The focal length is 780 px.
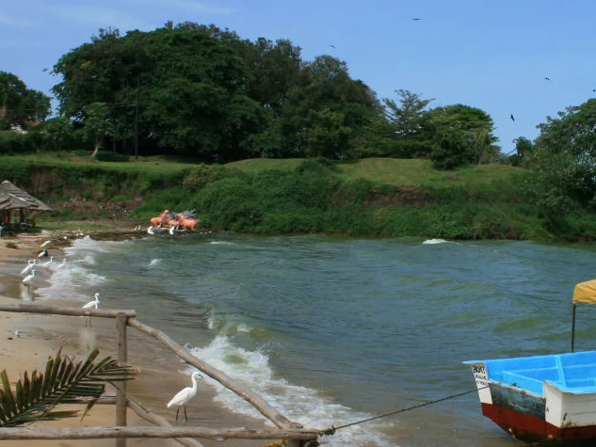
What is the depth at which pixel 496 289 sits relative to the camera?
70.3 feet

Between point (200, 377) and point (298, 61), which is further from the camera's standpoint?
point (298, 61)

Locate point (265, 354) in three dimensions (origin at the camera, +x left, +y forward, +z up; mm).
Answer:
(542, 13153, -2190)

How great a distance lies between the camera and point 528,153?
62.4 meters

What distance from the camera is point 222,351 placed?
13.0 meters

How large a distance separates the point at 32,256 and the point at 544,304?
1643cm

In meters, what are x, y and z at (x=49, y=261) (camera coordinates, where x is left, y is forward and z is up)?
(7.47, 24.33, -1.14)

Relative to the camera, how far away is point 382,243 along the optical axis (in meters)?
40.3

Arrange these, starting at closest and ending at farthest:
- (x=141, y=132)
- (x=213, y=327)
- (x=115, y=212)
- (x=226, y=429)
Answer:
(x=226, y=429)
(x=213, y=327)
(x=115, y=212)
(x=141, y=132)

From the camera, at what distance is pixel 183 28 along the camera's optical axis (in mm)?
64499

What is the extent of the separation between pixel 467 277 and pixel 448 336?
986 centimetres

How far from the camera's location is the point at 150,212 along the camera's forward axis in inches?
1832

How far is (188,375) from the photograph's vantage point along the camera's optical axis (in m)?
10.8

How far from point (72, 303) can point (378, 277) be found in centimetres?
1144

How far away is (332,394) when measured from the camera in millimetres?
10655

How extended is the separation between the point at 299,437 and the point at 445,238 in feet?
135

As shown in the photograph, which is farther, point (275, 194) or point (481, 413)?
point (275, 194)

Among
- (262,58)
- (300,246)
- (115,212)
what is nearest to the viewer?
(300,246)

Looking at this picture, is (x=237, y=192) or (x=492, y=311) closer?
(x=492, y=311)

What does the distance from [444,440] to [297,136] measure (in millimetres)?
49387

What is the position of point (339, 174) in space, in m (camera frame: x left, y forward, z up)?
(-2.71, 50.71, 3.19)

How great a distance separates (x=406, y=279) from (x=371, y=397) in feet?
43.9

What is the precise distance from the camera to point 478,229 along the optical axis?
144 ft
